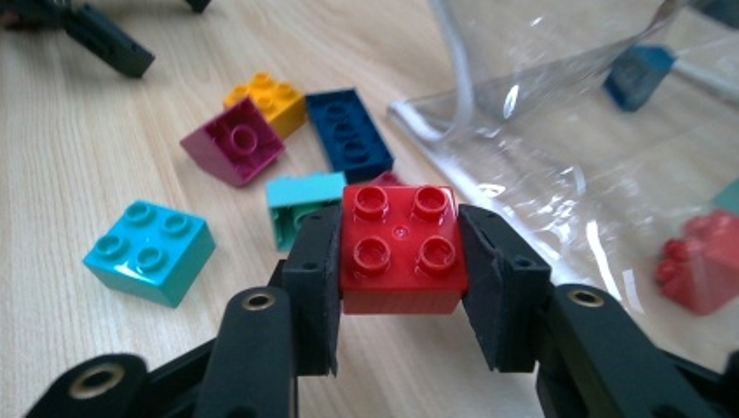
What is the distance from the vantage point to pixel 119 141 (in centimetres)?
20.0

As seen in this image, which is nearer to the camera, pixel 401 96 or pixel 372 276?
pixel 372 276

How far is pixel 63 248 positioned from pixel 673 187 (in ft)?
1.01

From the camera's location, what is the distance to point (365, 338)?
0.477 ft

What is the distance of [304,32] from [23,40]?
186mm

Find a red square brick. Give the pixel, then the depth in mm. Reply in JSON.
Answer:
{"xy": [401, 249], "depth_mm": 97}

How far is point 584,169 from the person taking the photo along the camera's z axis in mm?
215

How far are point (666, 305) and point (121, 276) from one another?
0.22 meters

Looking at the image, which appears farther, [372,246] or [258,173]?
[258,173]

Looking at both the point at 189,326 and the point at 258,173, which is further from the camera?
the point at 258,173

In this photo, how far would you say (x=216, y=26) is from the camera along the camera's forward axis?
0.937 feet

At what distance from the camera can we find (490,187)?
19.9cm

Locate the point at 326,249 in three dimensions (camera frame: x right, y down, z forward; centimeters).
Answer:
(-0.9, 0.9, 8.0)

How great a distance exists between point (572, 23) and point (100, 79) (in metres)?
0.38

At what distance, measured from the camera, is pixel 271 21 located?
29.8cm

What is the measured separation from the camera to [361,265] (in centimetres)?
9.0

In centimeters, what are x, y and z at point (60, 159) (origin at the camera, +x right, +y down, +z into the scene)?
(-15.5, -2.5, 18.9)

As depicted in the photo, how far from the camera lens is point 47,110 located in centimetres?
21.1
